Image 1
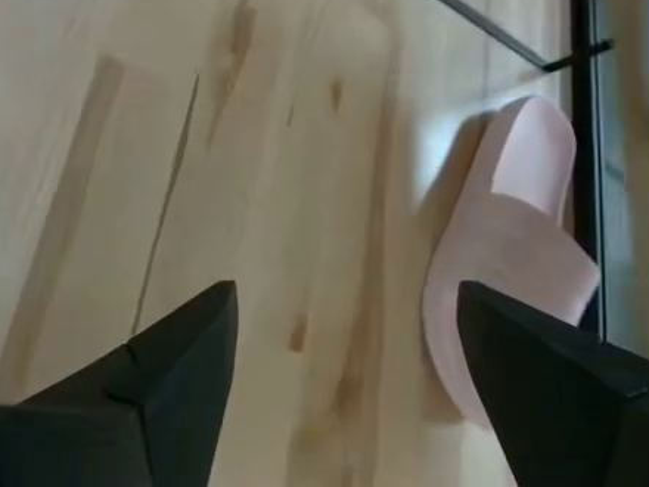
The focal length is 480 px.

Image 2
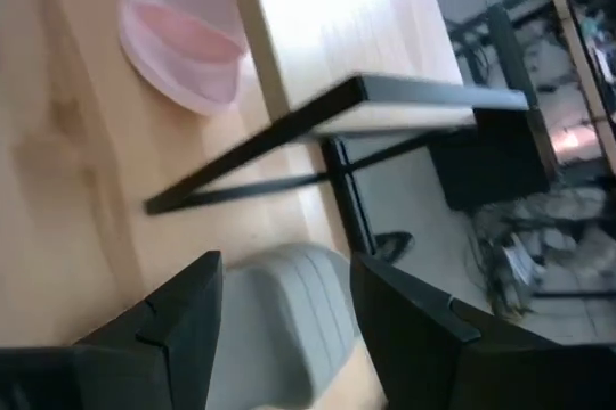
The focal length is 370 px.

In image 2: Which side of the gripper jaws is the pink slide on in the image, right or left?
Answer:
Left.
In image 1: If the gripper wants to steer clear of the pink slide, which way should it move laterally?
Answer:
Left.
